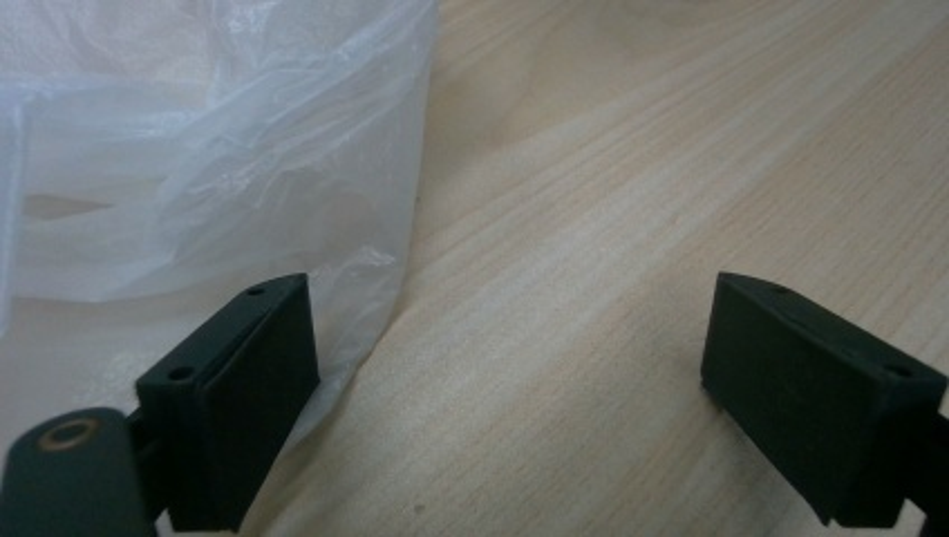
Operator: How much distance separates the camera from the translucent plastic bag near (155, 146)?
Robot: 13.1cm
